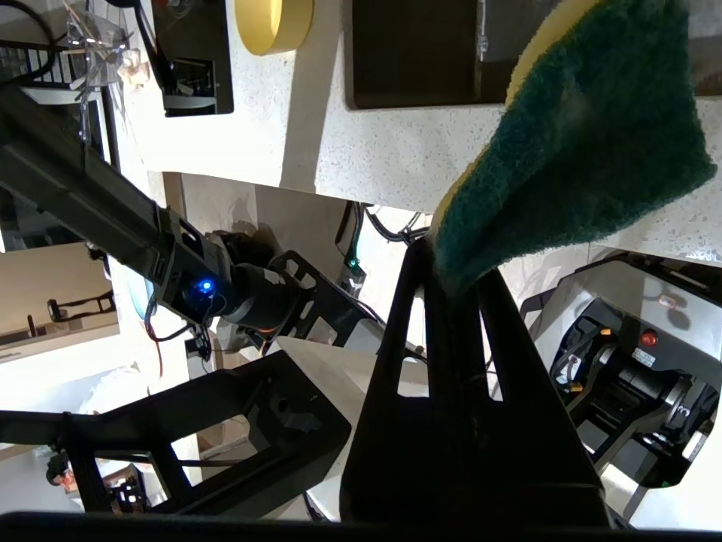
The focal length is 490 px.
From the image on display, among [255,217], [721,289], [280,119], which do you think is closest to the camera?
[280,119]

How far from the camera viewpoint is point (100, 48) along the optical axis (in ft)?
3.621

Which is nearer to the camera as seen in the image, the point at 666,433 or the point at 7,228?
the point at 666,433

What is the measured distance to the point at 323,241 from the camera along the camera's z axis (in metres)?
2.217

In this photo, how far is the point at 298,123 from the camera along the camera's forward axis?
0.627m

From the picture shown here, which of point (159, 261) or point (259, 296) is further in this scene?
point (259, 296)

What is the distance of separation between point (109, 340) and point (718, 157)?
3586mm

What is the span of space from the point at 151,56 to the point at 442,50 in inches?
24.29

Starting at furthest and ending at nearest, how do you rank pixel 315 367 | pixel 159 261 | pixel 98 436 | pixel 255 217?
pixel 255 217, pixel 159 261, pixel 315 367, pixel 98 436

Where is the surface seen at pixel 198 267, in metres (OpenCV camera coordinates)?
(-0.187, -0.004, 0.578)

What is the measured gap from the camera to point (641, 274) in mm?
909

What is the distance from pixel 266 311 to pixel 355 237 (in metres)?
1.426

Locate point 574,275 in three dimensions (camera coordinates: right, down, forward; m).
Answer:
(0.476, 0.009, 1.040)

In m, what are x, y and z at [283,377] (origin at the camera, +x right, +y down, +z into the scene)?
(-0.054, 0.074, 0.344)

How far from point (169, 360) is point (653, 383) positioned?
123.8cm

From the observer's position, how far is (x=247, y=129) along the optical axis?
0.744 m

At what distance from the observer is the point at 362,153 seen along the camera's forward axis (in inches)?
21.03

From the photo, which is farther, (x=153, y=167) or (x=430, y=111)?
(x=153, y=167)

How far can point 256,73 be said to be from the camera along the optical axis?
694mm

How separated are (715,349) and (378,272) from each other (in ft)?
4.320

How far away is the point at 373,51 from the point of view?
557mm

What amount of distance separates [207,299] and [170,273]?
6.7 centimetres

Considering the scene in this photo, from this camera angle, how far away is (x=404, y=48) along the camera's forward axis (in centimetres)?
58.6
